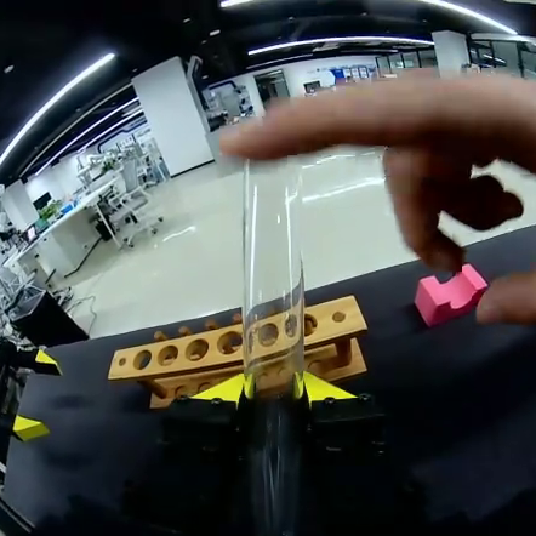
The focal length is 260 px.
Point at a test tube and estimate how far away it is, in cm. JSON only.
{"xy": [274, 302], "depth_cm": 10.9}
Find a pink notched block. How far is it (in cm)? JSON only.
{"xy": [440, 302], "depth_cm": 22.4}
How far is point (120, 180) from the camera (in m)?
2.720
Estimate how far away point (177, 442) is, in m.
0.069
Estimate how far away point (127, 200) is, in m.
2.636
